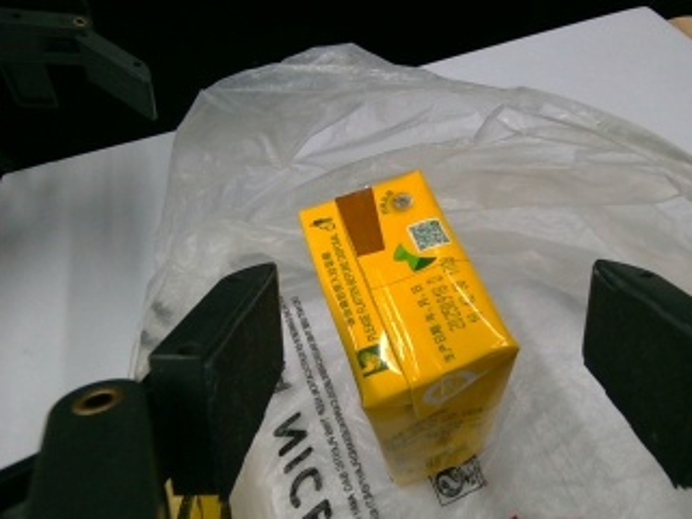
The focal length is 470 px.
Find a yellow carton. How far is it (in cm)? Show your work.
Pixel: (429, 342)
Endpoints: (345, 350), (490, 299)
Apparent span = √((490 − 345)² + (350 − 299)²) = 154 px
Actual span ≈ 3.8 cm
Depth = focal length × actual span ÷ apparent span = 470 × 3.8 ÷ 154 = 11.6 cm
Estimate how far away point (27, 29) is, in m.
0.200
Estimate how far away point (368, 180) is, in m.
0.196
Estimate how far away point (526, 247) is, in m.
0.206
